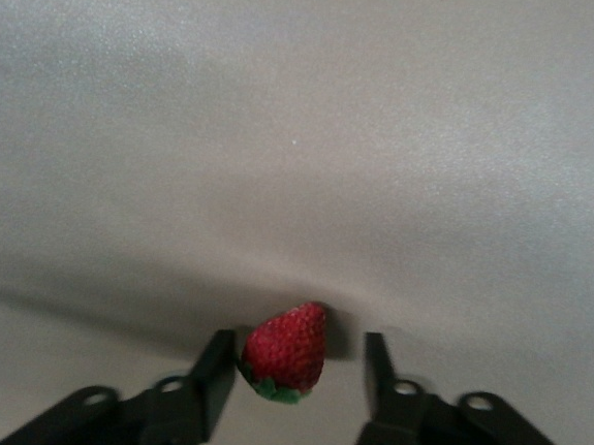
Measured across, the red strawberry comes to 0.030 meters.
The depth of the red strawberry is 0.140 meters.
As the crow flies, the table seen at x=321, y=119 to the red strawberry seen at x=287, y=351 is 0.084 meters.
